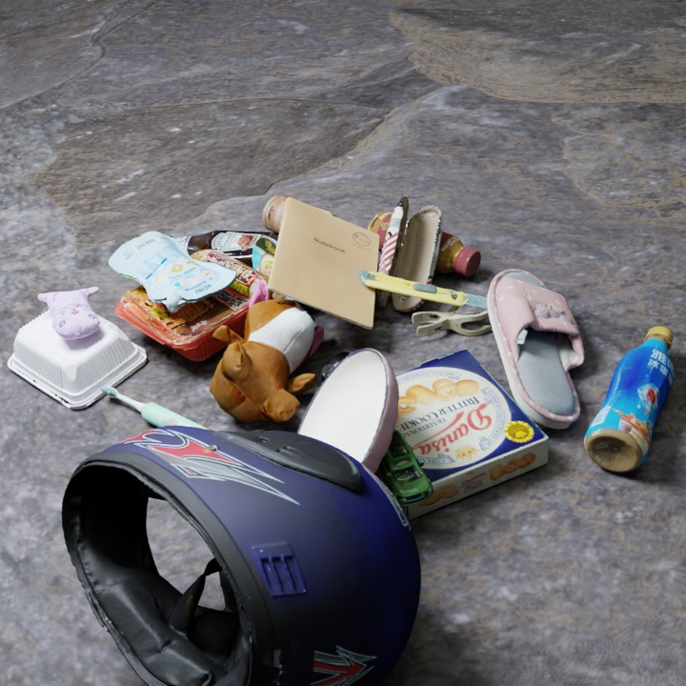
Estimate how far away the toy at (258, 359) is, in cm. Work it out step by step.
Edge pixels: (279, 297), (279, 422)
Actual span across the line of sight ≈ 15.8 cm
Span in the image = 422 - 297 = 125 px
Focal length ≈ 870 px
Depth = focal length * actual span / span in the image = 870 * 15.8 / 125 = 110.0 cm
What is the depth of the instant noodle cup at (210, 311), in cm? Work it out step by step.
Edge pixels: (229, 256), (159, 343)
Actual span across the line of sight ≈ 15.6 cm
Span in the image = sqrt((229 - 159)^2 + (343 - 256)^2) = 112 px
Depth = focal length * actual span / span in the image = 870 * 15.6 / 112 = 121.2 cm
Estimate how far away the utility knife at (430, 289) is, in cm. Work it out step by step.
Edge pixels: (359, 276), (487, 305)
Actual span across the line of sight ≈ 17.5 cm
Span in the image = sqrt((487 - 359)^2 + (305 - 276)^2) = 131 px
Depth = focal length * actual span / span in the image = 870 * 17.5 / 131 = 116.2 cm
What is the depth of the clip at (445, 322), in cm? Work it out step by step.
Edge pixels: (412, 322), (488, 320)
Actual span across the line of sight ≈ 10.3 cm
Span in the image = sqrt((488 - 412)^2 + (322 - 320)^2) = 76 px
Depth = focal length * actual span / span in the image = 870 * 10.3 / 76 = 117.9 cm
